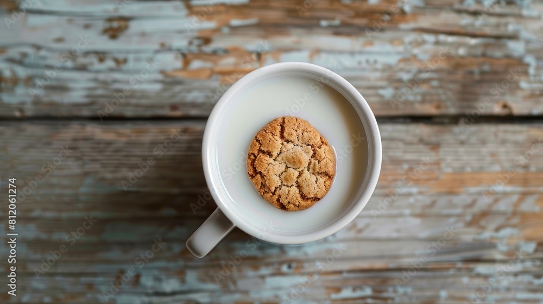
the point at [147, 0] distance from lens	31.0 cm.
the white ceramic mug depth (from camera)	24.2 cm.
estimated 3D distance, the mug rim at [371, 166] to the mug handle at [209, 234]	9.0 cm.
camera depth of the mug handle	24.4 cm.
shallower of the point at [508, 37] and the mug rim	The mug rim.
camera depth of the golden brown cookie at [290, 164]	25.0 cm.
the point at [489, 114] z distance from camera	31.4 cm.
